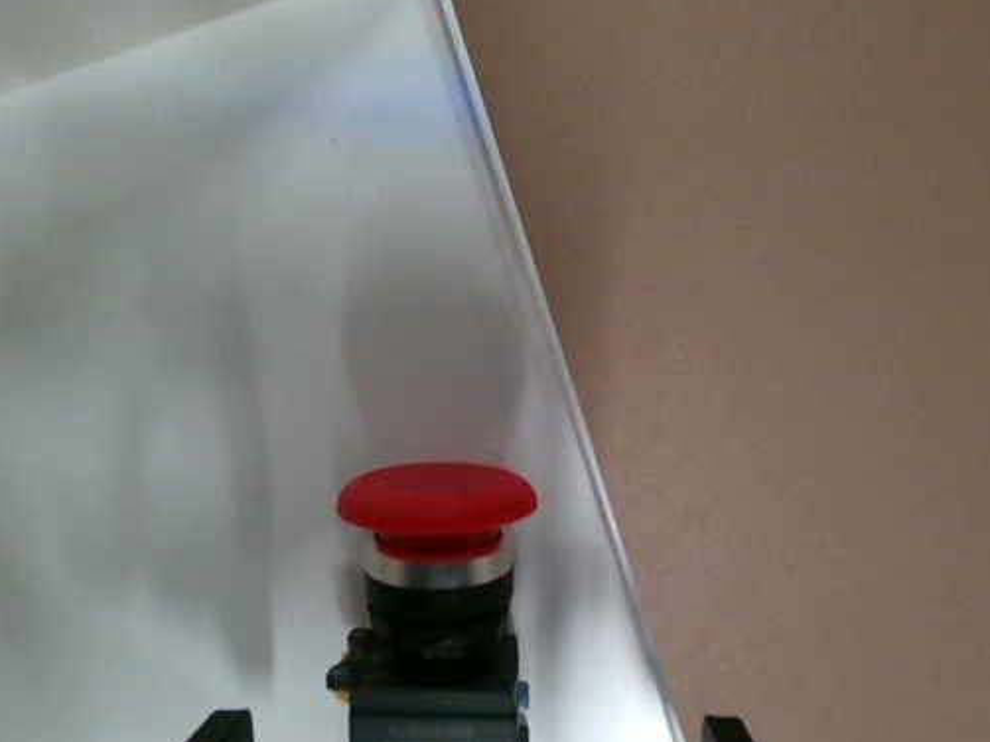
move to the small red-capped push button in tool frame:
left 0.3 inches; up 2.0 inches; back 0.7 inches
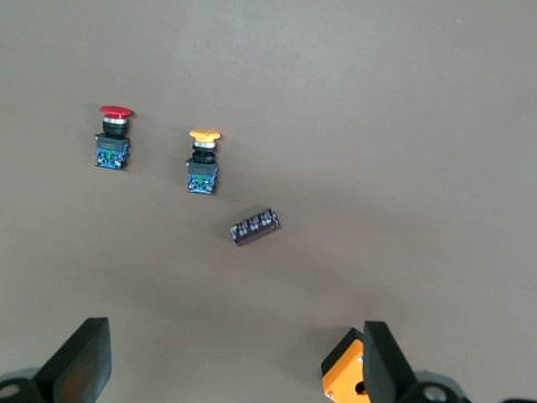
move to the red-capped button in tool frame:
left 7.0 inches; up 3.7 inches; forward 15.6 inches
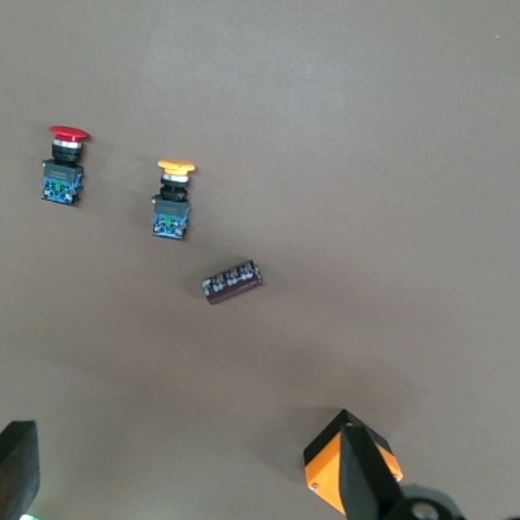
move to the red-capped button in tool frame:
left 5.9 inches; up 5.3 inches; forward 15.0 inches
